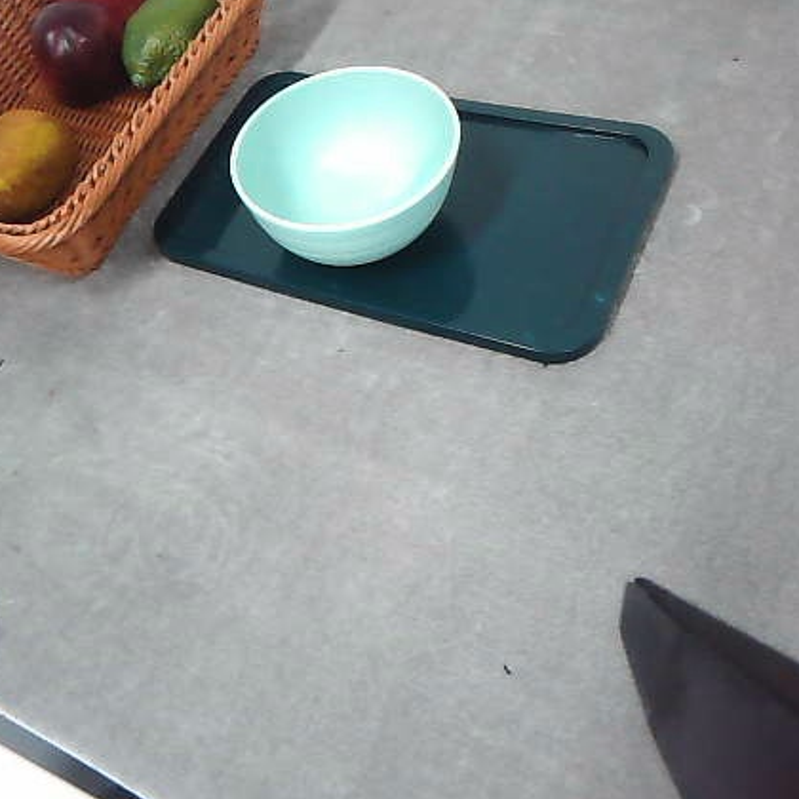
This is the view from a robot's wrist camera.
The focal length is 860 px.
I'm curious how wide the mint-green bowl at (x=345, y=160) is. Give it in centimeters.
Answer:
11.6 centimeters
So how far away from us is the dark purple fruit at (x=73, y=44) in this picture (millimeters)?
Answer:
537 millimeters
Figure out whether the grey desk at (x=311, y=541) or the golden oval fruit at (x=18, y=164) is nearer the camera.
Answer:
The grey desk
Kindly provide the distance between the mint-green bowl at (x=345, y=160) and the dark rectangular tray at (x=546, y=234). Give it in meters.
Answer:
0.123 meters
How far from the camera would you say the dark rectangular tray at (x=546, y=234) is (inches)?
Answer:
17.9 inches
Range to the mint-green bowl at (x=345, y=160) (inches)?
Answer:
19.5 inches
